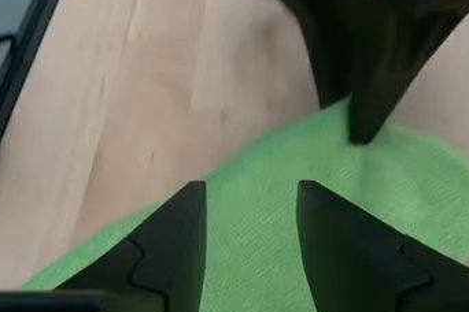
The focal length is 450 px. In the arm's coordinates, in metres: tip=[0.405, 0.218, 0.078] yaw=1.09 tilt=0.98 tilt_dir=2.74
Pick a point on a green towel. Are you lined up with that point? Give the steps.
Green towel: at (406, 179)
Going straight down, the gripper lands at: (272, 296)
Error right in the picture ≈ 0.063 m
Error up in the picture ≈ 0.046 m
Picture right, in the arm's axes = (cos(yaw), sin(yaw)) = (cos(1.09), sin(1.09)) = (0.462, 0.887)
Picture up, in the arm's axes = (-sin(yaw), cos(yaw)) = (-0.887, 0.462)
Move = error right * picture right + error up * picture up = 0.063 * (0.462, 0.887) + 0.046 * (-0.887, 0.462) = (-0.012, 0.077) m
Target = tip + move = (0.405, 0.218) + (-0.012, 0.077) = (0.393, 0.295) m
Length of the move = sqrt((-0.012)^2 + 0.077^2) = 0.078 m
Lined up (within 0.02 m)? 0.078 >= 0.02, so no
